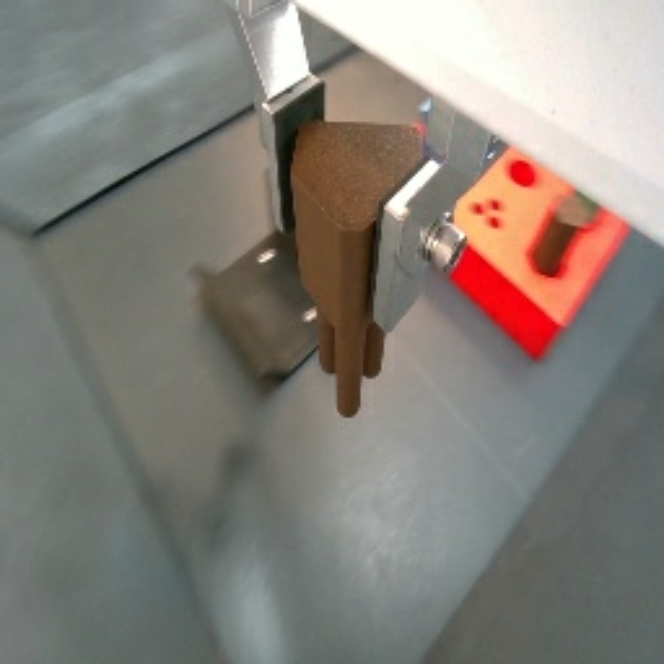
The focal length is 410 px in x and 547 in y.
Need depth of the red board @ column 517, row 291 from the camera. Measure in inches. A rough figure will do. 15
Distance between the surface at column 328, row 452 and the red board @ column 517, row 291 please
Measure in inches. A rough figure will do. 8
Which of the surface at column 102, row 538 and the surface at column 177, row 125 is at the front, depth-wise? surface at column 102, row 538
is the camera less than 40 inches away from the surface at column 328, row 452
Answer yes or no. Yes.
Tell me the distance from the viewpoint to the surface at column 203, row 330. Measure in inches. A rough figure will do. 16
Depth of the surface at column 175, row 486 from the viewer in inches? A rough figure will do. 14
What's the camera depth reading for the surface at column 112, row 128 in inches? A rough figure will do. 19
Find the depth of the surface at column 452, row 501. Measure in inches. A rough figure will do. 14
